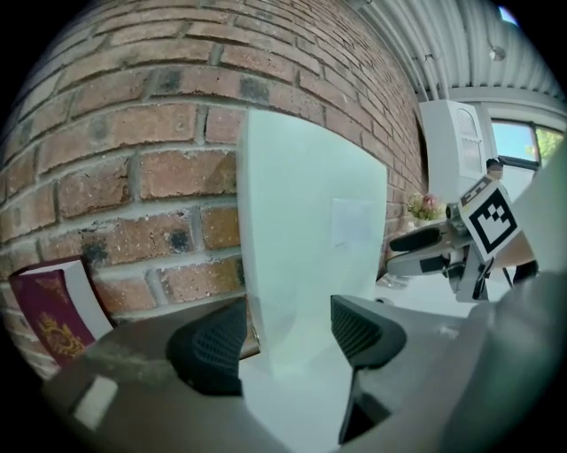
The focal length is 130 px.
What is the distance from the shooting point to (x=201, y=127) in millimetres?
105

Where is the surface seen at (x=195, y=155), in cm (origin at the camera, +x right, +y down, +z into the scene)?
(-9.1, -7.4, 10.9)

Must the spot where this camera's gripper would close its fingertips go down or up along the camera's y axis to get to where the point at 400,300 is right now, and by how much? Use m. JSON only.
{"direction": "down", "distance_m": 0.145}

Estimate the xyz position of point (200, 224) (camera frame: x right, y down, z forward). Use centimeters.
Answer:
(-8.9, -0.5, 12.5)

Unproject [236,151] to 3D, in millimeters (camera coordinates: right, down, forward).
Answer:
(-54, -85, 130)

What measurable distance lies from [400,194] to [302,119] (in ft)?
1.67

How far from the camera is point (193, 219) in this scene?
12.1cm

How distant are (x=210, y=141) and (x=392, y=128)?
0.58 metres

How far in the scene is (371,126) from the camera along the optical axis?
262 millimetres

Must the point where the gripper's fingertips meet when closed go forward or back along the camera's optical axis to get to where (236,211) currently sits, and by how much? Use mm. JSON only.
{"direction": "forward", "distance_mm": 33}

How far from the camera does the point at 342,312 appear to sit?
69 mm

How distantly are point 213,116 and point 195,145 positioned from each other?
0.128ft

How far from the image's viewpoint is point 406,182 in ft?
1.56

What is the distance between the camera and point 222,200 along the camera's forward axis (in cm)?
13.3

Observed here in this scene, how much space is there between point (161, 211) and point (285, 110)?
19.3cm

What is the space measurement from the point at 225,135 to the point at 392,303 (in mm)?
485

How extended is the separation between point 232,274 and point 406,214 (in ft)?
2.47

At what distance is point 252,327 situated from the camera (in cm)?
17.8

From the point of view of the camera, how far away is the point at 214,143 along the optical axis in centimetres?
11.6

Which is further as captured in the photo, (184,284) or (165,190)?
(184,284)

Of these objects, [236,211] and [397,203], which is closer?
[236,211]

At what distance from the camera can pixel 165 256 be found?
0.11 meters

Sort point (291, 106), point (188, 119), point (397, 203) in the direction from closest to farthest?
point (188, 119)
point (291, 106)
point (397, 203)

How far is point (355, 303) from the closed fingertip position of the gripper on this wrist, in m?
0.06

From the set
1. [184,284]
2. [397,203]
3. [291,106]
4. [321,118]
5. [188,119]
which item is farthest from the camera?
[397,203]

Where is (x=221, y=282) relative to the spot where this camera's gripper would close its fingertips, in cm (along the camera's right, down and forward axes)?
(-8.7, 1.1, 3.5)
